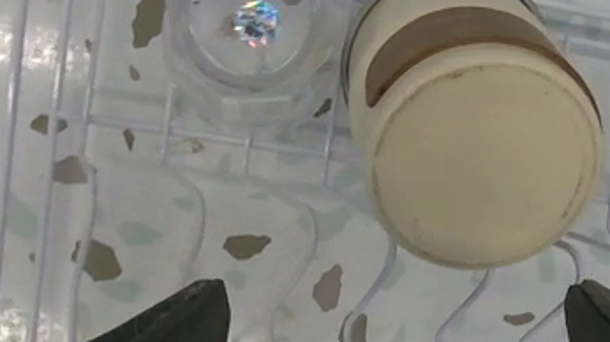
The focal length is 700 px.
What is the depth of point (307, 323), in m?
0.305
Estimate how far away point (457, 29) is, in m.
0.183
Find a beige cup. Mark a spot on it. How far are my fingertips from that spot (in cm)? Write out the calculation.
Where the fingertips would meet: at (393, 297), depth ≈ 14.9 cm
Beige cup: at (475, 118), depth ≈ 18.0 cm
Ahead = object depth - fingertip depth = 18.0 - 14.9 = 3.1 cm
Right of the fingertips ≈ 2.1 cm
Down from the fingertips ≈ -4.2 cm
Total distance = sqrt(ahead^2 + right^2 + down^2) = sqrt(3.1^2 + 2.1^2 + (-4.2)^2) = 5.6 cm
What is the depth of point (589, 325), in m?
0.135
